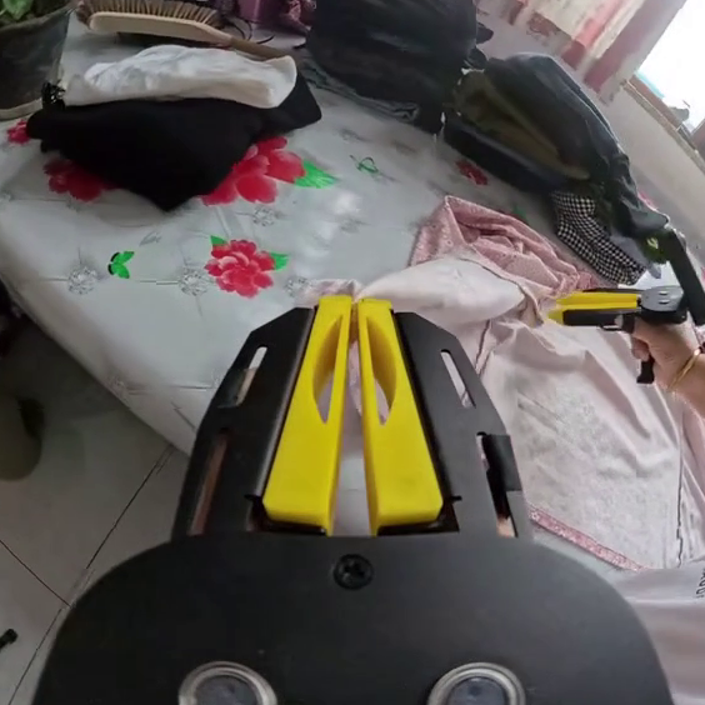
> What distance is point (228,168) from the camera at in cm? Format: JSON
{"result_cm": 35.3}
> How far away from the viewer does point (88,409) sit in cm? Format: JSON
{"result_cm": 89.0}
> Looking at this photo, what's the depth of point (409,3) in cm? Format: JSON
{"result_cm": 41.4}
> Relative to the camera, is point (501,0) nearer than point (136,173)? Format: JSON
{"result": false}
> What is the Euclidean distance between point (349,145) and point (88,409) in cm? Format: JSON
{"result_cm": 102.5}
> What is the distance between point (136,173) and point (501,0), measured point to point in cm? Format: JSON
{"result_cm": 166.1}
> How far does point (349,145) lie from the point of view of this shot in cm? Format: JSON
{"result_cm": 51.3}
